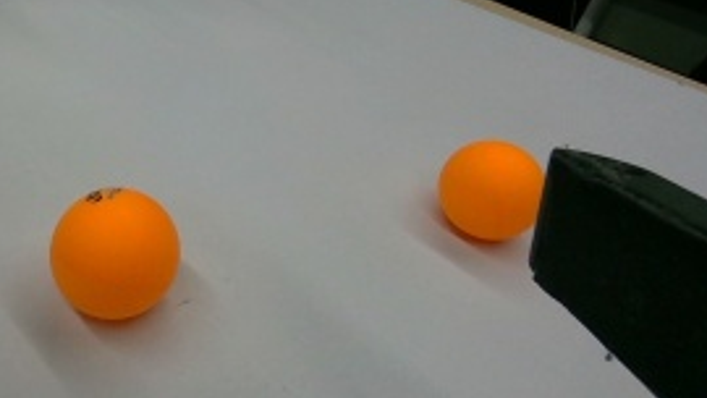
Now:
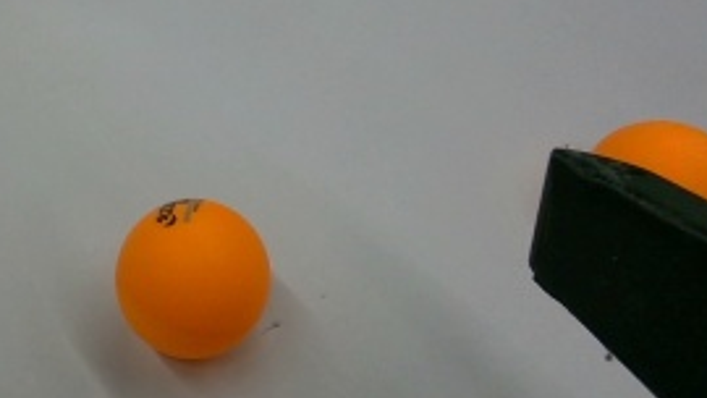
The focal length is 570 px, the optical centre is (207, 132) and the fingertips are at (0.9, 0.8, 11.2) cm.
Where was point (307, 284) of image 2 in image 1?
[212, 270]
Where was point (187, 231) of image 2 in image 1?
[110, 206]
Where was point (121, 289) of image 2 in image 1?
[54, 258]
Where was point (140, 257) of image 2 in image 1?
[71, 229]
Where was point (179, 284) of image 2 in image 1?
[103, 246]
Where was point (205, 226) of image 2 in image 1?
[126, 204]
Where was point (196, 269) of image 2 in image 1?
[117, 235]
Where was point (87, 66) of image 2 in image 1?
[28, 103]
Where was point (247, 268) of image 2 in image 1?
[161, 239]
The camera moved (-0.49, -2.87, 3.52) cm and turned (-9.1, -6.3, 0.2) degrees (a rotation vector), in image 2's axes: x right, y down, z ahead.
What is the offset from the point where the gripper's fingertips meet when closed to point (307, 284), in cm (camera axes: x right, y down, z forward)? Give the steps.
In image 1: (212, 270)
Lens distortion: small
With the camera's turn undone = (212, 270) rotated by (9.1, 6.3, -0.2) degrees = (275, 177)
Disparity in y = 177 - 284 = -107 px
Pixels from centre = 177 - 132 = 45 px
Depth = (focal length * move down - pixels from centre * move ahead) / disparity = (570 * (-2.87) - 45 * 3.52) / (-107) = (-1635.9 - 158.4) / (-107) = -1794.3 / (-107) = 16.8 cm
Right of the camera = (x - centre x) * depth / focal length = (307 - 207) * 16.8 / 570 = 2.9 cm
Down from the camera = (y - centre y) * depth / focal length = (284 - 132) * 16.8 / 570 = 4.5 cm
From the fingertips = (right, down, depth) - fingertips = (2.9, 4.5, 16.8) - (0.9, 0.8, 11.2) = (2.0, 3.7, 5.6) cm
Would closing now pinch that exact spot? no
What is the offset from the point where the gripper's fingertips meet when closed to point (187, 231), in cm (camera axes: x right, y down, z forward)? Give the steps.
In image 1: (110, 206)
Lens distortion: small
With the camera's turn undone = (110, 206) rotated by (9.1, 6.3, -0.2) degrees = (174, 115)
Disparity in y = 115 - 231 = -116 px
Pixels from centre = 115 - 132 = -17 px
Depth = (focal length * move down - pixels from centre * move ahead) / disparity = (570 * (-2.87) - (-17) * 3.52) / (-116) = (-1635.9 - (-59.84)) / (-116) = -1576.06 / (-116) = 13.6 cm
Right of the camera = (x - centre x) * depth / focal length = (187 - 207) * 13.6 / 570 = -0.5 cm
Down from the camera = (y - centre y) * depth / focal length = (231 - 132) * 13.6 / 570 = 2.4 cm
From the fingertips = (right, down, depth) - fingertips = (-0.5, 2.4, 13.6) - (0.9, 0.8, 11.2) = (-1.4, 1.6, 2.4) cm
Would closing now pinch that exact spot? no
